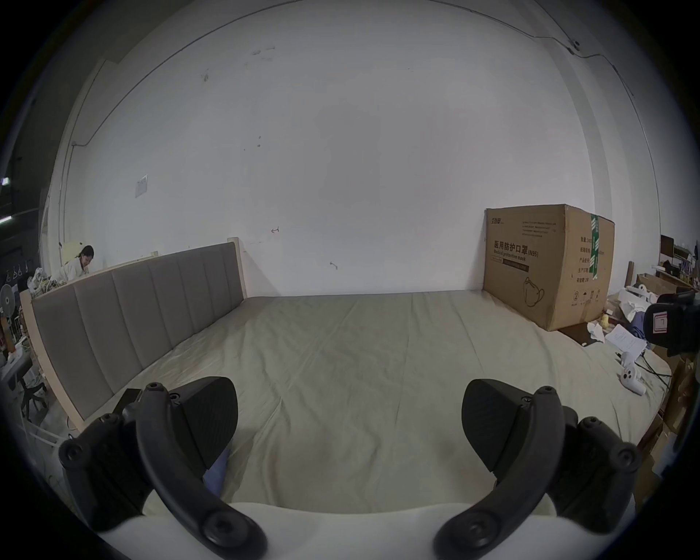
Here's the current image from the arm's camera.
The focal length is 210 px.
The range from the camera to the spot at column 317, row 342 is 26.7 in.
Of the spot at column 280, row 240 and the spot at column 218, row 321, the one nearer the lens is the spot at column 218, row 321.
Checking the spot at column 295, row 438 against the spot at column 414, row 209, the farther from the camera turns out to be the spot at column 414, row 209.
The distance between the camera and the spot at column 282, row 297 comes out to 46.4 in.
The z-distance from the camera to the spot at column 410, row 237 is 43.7 in.
The estimated distance from the spot at column 295, row 438 to the spot at column 282, row 297 is 37.0 in.
